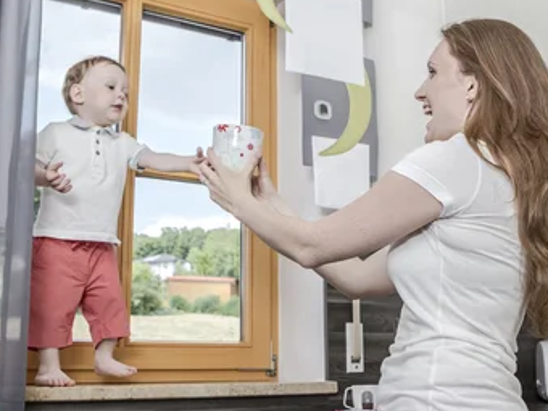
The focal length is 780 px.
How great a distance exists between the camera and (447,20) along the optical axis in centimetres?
226

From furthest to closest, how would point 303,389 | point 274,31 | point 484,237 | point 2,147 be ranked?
point 274,31, point 303,389, point 2,147, point 484,237

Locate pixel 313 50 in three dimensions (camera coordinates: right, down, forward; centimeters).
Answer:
(12, -46, 228)

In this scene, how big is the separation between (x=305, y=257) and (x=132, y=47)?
1.28m

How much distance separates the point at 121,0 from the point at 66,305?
3.08 feet

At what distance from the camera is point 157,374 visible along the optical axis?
2.13m

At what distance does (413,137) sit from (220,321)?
783 mm

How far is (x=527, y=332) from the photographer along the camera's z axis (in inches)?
104

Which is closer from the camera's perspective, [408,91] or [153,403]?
[153,403]

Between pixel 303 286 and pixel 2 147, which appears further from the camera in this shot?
pixel 303 286

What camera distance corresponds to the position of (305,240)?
1184 mm

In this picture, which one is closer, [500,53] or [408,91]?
[500,53]

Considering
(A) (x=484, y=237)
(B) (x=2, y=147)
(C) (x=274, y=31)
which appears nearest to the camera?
(A) (x=484, y=237)

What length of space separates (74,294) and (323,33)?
105 centimetres

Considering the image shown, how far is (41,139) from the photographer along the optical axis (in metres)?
1.98

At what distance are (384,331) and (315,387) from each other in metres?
0.32

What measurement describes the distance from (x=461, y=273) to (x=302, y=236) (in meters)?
0.24

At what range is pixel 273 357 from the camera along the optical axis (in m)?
2.28

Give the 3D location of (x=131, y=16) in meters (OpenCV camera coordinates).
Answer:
(-0.42, -0.55, 2.28)

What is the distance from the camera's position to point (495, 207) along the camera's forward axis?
114cm

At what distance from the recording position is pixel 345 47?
2350 mm

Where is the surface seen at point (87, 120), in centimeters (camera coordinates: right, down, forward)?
(-48, -22, 203)

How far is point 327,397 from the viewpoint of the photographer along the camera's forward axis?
2.20 meters
